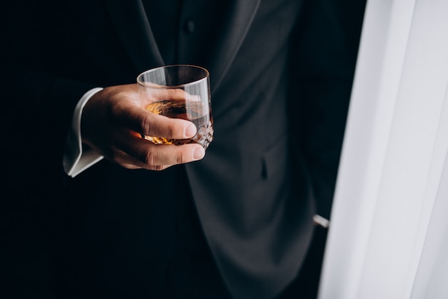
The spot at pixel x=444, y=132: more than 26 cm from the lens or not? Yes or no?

yes

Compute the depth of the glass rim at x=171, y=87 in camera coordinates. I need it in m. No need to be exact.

about 0.44 m

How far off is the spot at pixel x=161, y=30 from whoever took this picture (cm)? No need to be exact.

about 62 cm

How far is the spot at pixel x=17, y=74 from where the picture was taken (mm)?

about 641 mm

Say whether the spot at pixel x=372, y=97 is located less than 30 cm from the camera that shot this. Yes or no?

no

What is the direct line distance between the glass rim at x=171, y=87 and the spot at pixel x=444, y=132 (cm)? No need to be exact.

about 28 cm

